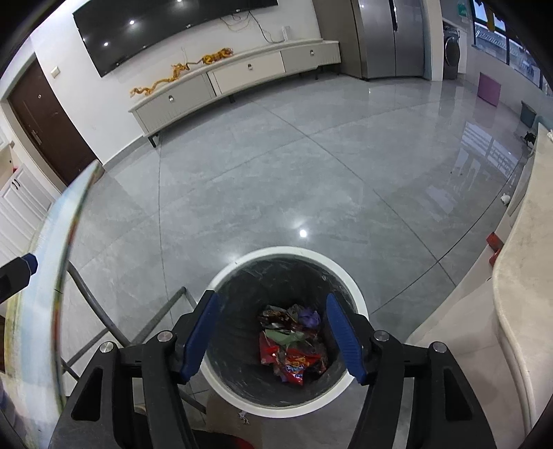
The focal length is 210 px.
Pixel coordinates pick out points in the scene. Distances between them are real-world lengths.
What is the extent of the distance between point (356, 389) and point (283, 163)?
86.2 centimetres

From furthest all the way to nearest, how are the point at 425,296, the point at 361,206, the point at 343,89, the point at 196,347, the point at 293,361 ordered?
the point at 343,89 > the point at 361,206 > the point at 425,296 > the point at 293,361 > the point at 196,347

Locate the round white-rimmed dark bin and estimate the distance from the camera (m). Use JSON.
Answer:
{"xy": [238, 264], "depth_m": 0.338}

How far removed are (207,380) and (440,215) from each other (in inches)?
32.26

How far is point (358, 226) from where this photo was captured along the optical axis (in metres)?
0.64

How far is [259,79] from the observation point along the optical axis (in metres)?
1.35

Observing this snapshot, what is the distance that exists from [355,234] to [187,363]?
632 mm

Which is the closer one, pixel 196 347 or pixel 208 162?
pixel 196 347

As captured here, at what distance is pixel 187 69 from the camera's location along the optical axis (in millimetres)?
1191

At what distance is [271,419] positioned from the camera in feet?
1.26

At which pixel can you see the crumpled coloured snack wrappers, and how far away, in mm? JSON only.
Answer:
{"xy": [293, 345], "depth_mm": 371}

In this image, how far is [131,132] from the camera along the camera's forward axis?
1448mm

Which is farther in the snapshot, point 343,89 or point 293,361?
point 343,89

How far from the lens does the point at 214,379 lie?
9.54 inches

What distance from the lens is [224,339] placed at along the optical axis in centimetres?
33.1

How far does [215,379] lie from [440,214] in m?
0.81

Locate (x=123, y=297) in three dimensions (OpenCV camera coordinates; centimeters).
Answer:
(-60.7, 23.1, 69.1)

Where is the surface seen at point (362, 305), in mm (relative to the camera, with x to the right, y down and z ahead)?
(122, 88, 264)

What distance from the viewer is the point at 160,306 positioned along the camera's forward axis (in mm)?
634
